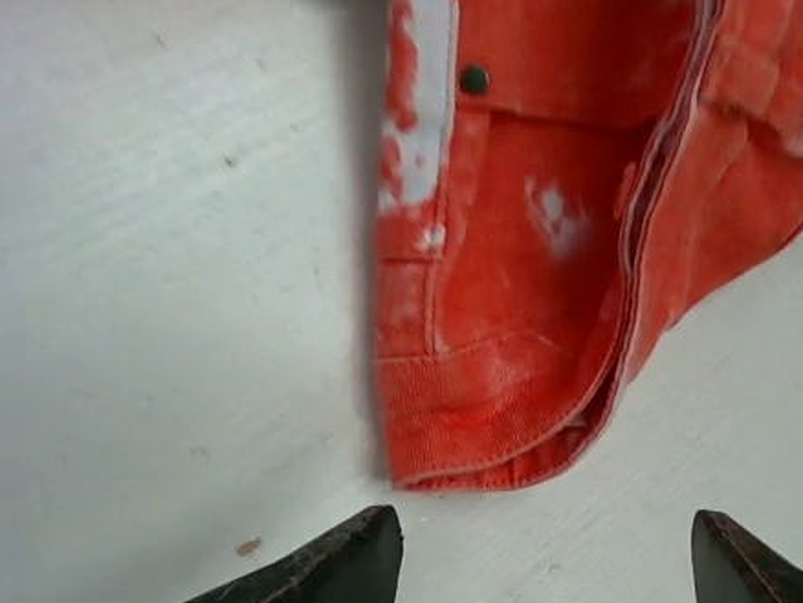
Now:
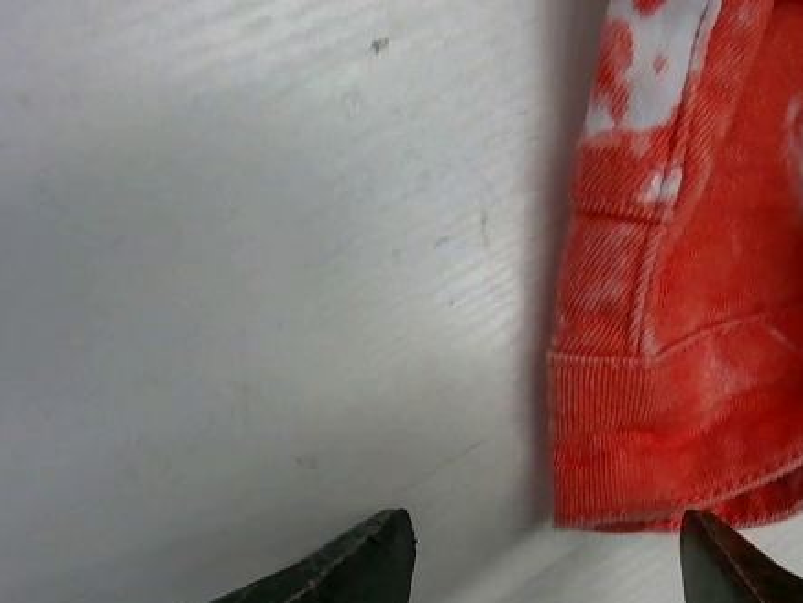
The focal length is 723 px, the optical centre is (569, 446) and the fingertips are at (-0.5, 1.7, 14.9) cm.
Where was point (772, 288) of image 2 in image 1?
[539, 309]
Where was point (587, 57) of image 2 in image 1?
[374, 161]
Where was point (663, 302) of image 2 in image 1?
[447, 317]
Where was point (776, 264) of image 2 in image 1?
[539, 293]
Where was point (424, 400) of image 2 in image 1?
[285, 401]
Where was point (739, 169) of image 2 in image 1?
[497, 228]
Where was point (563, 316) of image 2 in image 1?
[379, 332]
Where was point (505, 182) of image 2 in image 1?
[329, 246]
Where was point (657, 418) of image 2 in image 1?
[456, 399]
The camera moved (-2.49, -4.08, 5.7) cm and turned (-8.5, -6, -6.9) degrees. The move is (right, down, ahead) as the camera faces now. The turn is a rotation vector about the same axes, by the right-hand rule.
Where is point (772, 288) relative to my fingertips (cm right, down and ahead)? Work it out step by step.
In image 1: (539, 309)
Lens distortion: small
With the camera's turn undone = (539, 309) rotated by (8.5, 6, 6.9) degrees = (639, 195)
Shift in x = 639 - 772 = -133 px
Pixels from centre = 639 - 569 = 70 px
Depth = (focal length * move right - pixels from centre * move ahead) / shift = (723 * (-2.49) - 70 * 5.7) / (-133) = (-1800.27 - 399) / (-133) = -2199.27 / (-133) = 16.5 cm
Right of the camera = (x - centre x) * depth / focal length = (772 - 569) * 16.5 / 723 = 4.6 cm
Down from the camera = (y - centre y) * depth / focal length = (288 - 446) * 16.5 / 723 = -3.6 cm
From the fingertips = (right, down, depth) - fingertips = (4.6, -3.6, 16.5) - (-0.5, 1.7, 14.9) = (5.1, -5.3, 1.6) cm
Between the fingers? no
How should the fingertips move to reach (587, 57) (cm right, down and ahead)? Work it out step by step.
In image 1: (374, 161)
Lens distortion: small
With the camera's turn undone = (374, 161) rotated by (8.5, 6, 6.9) degrees = (486, 18)
Shift in x = 486 - 587 = -101 px
Pixels from centre = 486 - 569 = -83 px
Depth = (focal length * move right - pixels from centre * move ahead) / shift = (723 * (-2.49) - (-83) * 5.7) / (-101) = (-1800.27 - (-473.1)) / (-101) = -1327.17 / (-101) = 13.1 cm
Right of the camera = (x - centre x) * depth / focal length = (587 - 569) * 13.1 / 723 = 0.3 cm
Down from the camera = (y - centre y) * depth / focal length = (57 - 446) * 13.1 / 723 = -7.0 cm
From the fingertips = (right, down, depth) - fingertips = (0.3, -7.0, 13.1) - (-0.5, 1.7, 14.9) = (0.8, -8.7, -1.8) cm
Between the fingers? no
